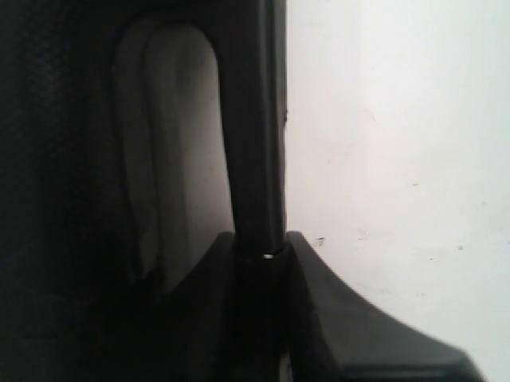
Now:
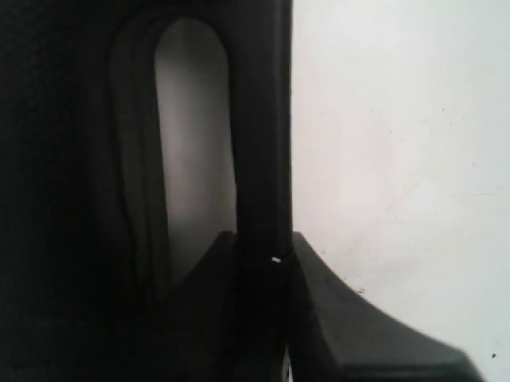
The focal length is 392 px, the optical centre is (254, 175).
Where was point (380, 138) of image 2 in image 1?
out of view
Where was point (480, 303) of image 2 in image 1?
out of view
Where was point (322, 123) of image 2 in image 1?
[494, 84]
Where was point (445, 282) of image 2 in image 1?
out of view
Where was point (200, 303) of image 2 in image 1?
on the gripper
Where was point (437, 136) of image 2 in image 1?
out of view
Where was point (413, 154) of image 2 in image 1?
out of view
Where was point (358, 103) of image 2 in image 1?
out of view
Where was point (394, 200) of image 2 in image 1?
out of view
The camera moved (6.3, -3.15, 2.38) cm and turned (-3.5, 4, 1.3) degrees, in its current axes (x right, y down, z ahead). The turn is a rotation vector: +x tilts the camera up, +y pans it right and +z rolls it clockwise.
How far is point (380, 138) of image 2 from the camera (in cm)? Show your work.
Match in image 1: out of view, so can't triangulate
Depth ≈ 15.0 cm
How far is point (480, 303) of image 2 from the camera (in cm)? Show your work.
Match in image 1: out of view, so can't triangulate
Depth ≈ 17.5 cm
